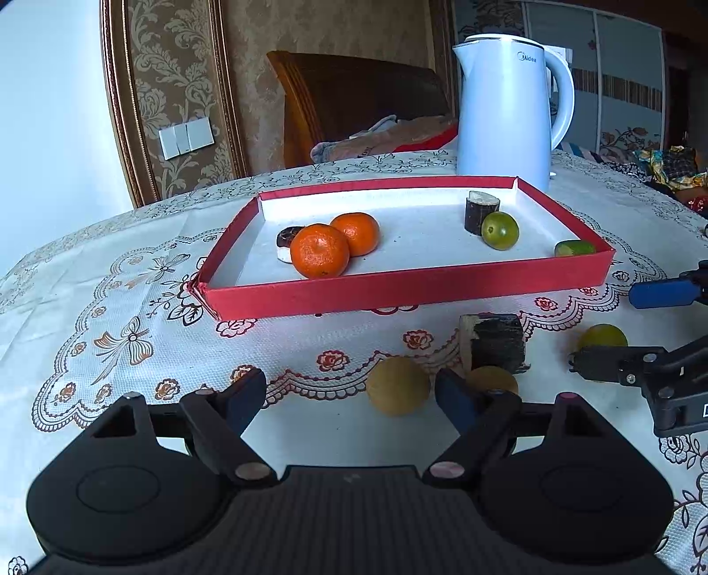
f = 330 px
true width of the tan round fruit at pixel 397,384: 2.8 cm.
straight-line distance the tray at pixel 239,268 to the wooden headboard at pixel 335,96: 123.6 cm.
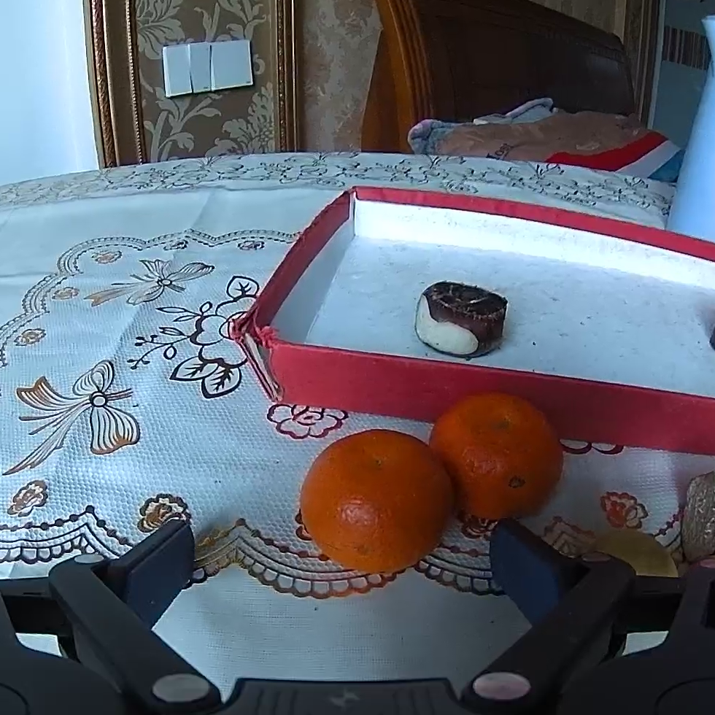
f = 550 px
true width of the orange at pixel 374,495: 4.3 cm.
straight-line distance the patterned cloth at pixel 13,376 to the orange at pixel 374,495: 19.3 cm.
